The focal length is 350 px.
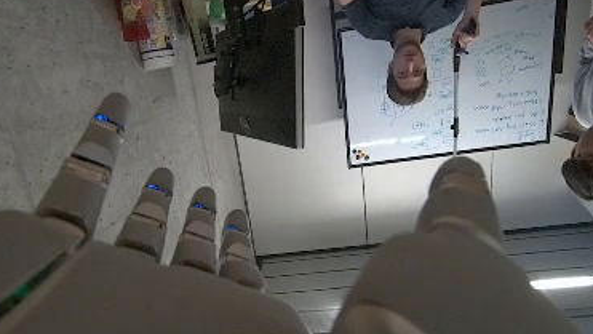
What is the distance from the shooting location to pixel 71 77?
793 mm

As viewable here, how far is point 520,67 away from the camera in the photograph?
85.22 inches

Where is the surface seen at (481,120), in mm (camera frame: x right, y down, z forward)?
(1086, -248, 2240)

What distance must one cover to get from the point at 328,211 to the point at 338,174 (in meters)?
0.273

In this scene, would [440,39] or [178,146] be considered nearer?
[178,146]

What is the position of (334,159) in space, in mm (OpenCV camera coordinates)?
(264, -48, 2603)

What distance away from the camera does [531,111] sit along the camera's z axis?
87.44 inches

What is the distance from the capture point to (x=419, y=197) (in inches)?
103.97

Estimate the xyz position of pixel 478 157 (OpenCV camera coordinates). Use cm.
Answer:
(122.4, -5.2, 255.4)

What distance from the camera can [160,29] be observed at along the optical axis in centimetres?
113.5

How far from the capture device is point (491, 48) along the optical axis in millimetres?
2146

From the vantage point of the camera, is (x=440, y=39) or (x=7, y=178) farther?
(x=440, y=39)

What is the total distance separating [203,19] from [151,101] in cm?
31.8

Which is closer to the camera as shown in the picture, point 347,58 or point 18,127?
point 18,127

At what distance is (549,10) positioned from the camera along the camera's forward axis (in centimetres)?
209.0

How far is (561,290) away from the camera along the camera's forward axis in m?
1.919

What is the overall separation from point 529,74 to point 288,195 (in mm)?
1619

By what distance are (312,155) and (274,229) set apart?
616mm

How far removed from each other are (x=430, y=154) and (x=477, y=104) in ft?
1.178

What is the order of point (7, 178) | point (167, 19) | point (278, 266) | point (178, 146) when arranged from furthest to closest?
1. point (278, 266)
2. point (178, 146)
3. point (167, 19)
4. point (7, 178)

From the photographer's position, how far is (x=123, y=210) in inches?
37.46

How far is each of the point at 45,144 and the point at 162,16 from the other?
2.056ft

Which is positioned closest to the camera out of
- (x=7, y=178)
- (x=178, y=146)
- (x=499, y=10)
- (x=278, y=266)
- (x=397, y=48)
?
(x=7, y=178)
